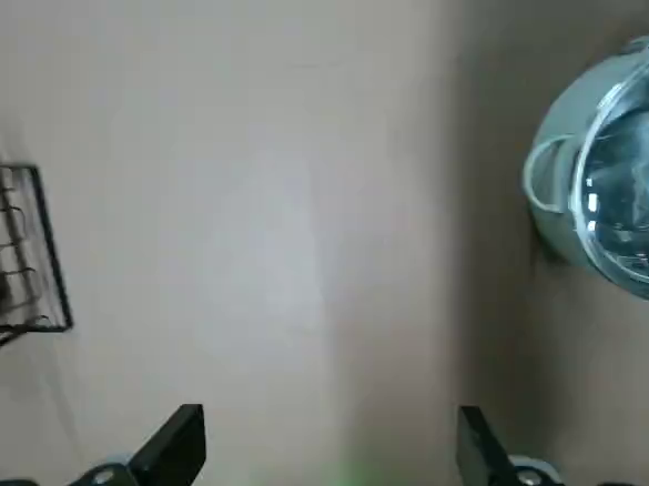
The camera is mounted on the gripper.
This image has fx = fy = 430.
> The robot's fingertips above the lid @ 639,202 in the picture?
No.
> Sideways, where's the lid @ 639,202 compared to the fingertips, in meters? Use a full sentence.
The sideways correction needed to align the end effector with the lid @ 639,202 is 0.302m to the right.
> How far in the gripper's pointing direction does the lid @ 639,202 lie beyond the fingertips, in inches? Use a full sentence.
Moving straight along its axis, the tool tip reaches the level of the lid @ 639,202 after 12.3in.
